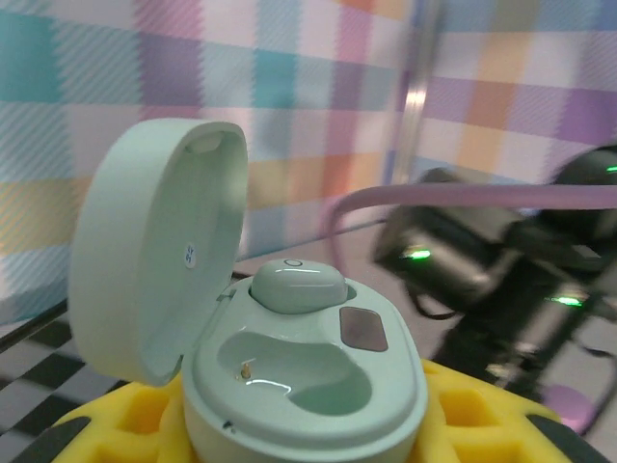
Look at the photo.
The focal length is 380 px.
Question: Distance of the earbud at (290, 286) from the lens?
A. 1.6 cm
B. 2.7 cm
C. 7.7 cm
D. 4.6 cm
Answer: C

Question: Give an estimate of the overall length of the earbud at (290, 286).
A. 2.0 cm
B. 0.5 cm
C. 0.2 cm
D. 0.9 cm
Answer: A

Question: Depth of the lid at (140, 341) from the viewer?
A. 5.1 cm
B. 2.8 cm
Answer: A

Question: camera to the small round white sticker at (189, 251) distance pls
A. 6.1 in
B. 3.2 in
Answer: B

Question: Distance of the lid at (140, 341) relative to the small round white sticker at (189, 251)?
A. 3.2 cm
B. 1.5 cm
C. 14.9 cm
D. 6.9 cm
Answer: A

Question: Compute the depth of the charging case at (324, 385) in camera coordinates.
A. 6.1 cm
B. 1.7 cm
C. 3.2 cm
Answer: A

